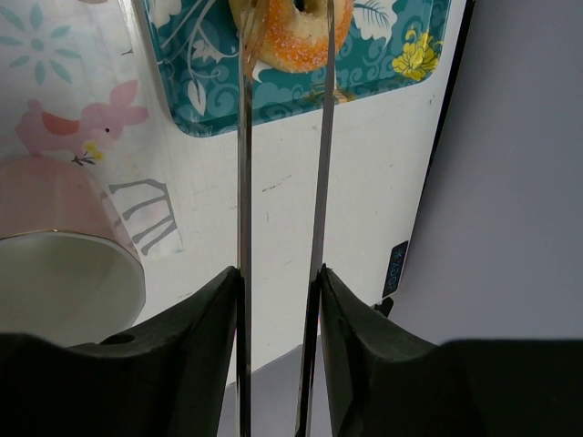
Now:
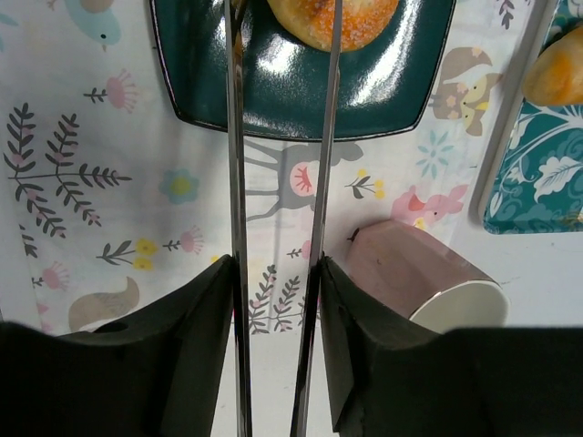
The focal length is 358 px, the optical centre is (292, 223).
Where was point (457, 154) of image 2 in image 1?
[86, 38]
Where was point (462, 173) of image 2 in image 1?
[114, 65]
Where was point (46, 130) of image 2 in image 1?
out of view
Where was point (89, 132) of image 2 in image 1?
out of view
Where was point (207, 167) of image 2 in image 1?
out of view
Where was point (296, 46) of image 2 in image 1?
out of view
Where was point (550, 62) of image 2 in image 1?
out of view
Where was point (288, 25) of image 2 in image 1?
out of view
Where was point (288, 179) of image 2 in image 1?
out of view
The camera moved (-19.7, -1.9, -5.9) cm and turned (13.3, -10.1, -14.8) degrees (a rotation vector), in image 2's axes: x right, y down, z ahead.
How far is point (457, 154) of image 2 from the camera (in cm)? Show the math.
Match in image 1: (86, 38)
Lens distortion: small
Without the rotation = (86, 38) rotated by (-13.3, 10.1, 14.8) degrees = (212, 111)
Disparity in x = 212 - 457 = -245 px
Pixels from centre = 212 - 292 = -80 px
Depth = (focal length * move right - pixels from centre * move ahead) / disparity = (358 * (-19.7) - (-80) * (-5.9)) / (-245) = (-7052.6 - 472) / (-245) = -7524.6 / (-245) = 30.7 cm
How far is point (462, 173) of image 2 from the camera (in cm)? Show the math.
Match in image 1: (114, 65)
Lens distortion: small
Without the rotation = (114, 65) rotated by (-13.3, 10.1, 14.8) degrees = (226, 135)
Disparity in x = 226 - 462 = -236 px
Pixels from centre = 226 - 292 = -66 px
Depth = (focal length * move right - pixels from centre * move ahead) / disparity = (358 * (-19.7) - (-66) * (-5.9)) / (-236) = (-7052.6 - 389.4) / (-236) = -7442 / (-236) = 31.5 cm
